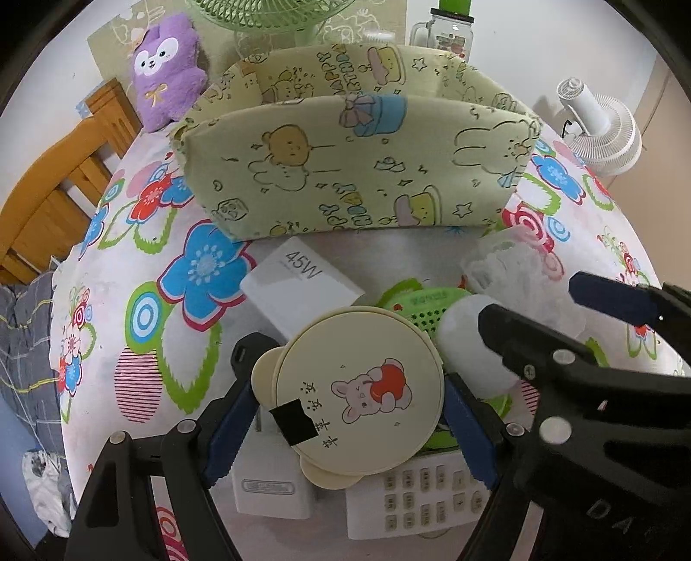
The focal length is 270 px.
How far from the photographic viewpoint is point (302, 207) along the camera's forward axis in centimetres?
14.9

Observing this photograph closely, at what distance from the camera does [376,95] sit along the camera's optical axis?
0.286 feet

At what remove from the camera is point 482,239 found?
0.174 meters

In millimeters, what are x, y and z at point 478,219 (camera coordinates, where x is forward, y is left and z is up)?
(164, -91, 58)

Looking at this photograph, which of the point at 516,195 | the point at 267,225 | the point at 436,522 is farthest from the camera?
the point at 516,195

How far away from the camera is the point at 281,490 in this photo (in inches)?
3.87

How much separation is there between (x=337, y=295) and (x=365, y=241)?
2.32 inches

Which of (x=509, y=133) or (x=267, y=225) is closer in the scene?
(x=509, y=133)

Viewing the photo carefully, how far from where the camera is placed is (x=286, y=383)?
0.101 m

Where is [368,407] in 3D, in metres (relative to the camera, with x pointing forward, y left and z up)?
(0.102, -0.008, -0.043)

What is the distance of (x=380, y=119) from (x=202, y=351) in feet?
0.540

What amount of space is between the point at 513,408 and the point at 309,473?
123mm

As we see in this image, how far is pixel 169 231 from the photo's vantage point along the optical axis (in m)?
0.192

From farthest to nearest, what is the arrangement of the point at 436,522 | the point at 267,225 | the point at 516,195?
the point at 516,195 > the point at 267,225 > the point at 436,522

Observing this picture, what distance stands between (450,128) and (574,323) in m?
0.165

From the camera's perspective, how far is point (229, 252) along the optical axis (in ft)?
0.585

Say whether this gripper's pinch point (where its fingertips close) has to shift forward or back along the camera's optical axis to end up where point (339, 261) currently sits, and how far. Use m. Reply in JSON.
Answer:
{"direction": "forward", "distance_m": 0.040}

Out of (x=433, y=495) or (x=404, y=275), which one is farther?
(x=404, y=275)

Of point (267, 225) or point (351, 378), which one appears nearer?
point (351, 378)

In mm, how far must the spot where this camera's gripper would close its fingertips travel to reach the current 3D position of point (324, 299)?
38

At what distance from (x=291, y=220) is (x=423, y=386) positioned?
122 mm

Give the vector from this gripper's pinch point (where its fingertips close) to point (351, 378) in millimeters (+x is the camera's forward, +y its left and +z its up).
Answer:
(-26, -1, 4)

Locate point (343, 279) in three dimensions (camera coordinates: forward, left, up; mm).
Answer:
(138, 3, 12)

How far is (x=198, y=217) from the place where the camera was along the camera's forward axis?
196 millimetres

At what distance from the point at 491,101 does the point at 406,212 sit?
0.343 ft

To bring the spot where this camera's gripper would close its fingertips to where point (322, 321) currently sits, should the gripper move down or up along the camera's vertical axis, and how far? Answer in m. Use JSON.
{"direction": "up", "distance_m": 0.026}

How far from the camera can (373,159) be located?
117 millimetres
